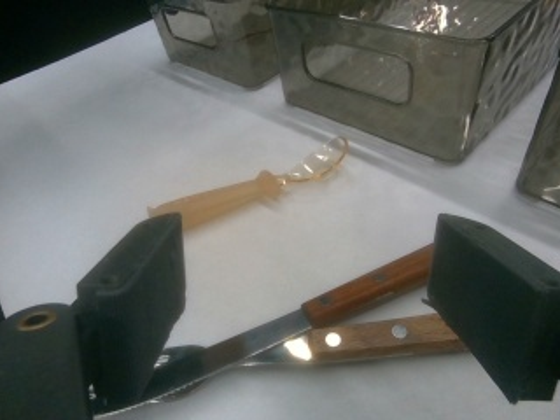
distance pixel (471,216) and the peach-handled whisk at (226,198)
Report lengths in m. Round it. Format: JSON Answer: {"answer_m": 0.14}
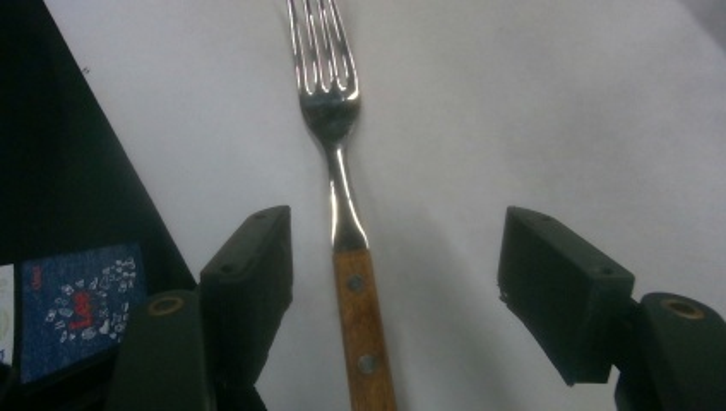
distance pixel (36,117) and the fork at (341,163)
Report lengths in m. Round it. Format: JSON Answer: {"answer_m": 0.13}
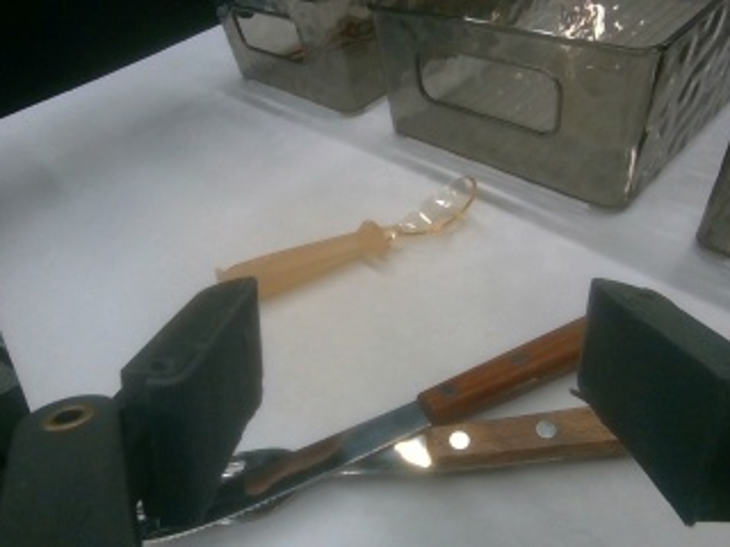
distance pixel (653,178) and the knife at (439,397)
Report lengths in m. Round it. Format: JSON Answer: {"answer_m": 0.16}
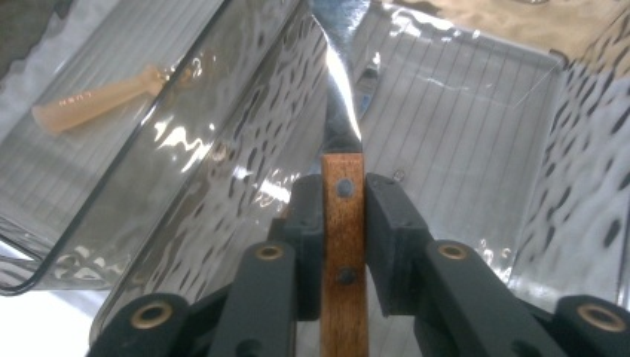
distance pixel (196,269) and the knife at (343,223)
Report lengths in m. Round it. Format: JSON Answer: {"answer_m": 0.10}
